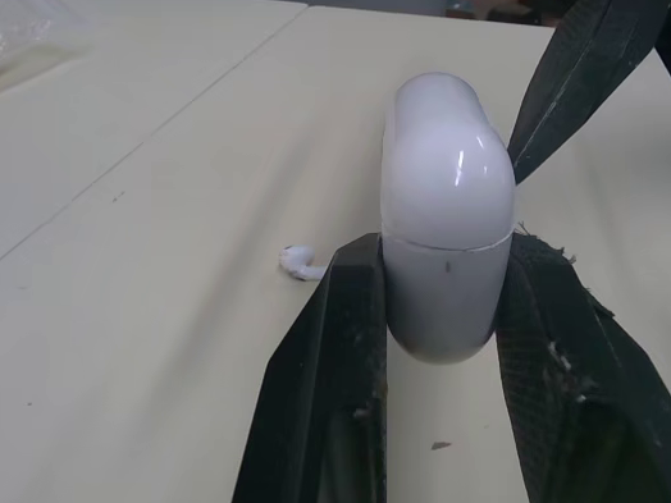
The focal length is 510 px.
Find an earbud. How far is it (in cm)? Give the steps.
Pixel: (296, 265)
Edges: (302, 245), (302, 280)
Apparent size = 280 − 245 = 35 px
True size ≈ 1.7 cm
Distance from the camera = focal length × true size / apparent size = 510 × 1.7 / 35 = 24.8 cm
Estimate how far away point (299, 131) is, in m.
0.351
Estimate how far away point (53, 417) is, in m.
0.183
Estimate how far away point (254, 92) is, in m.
0.397
